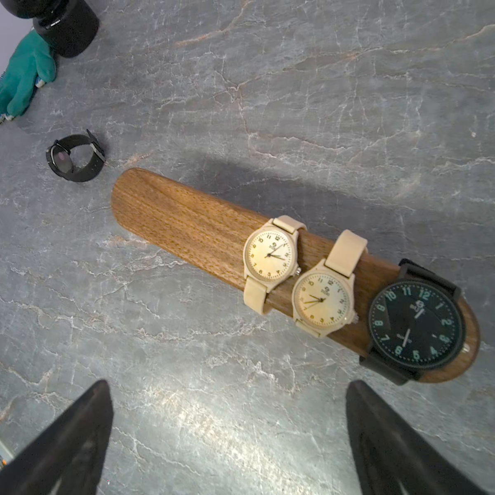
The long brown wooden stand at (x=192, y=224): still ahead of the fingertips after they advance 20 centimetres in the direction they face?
no
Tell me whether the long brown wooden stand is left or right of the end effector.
left
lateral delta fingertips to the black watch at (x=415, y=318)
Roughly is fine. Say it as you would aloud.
right: nine centimetres
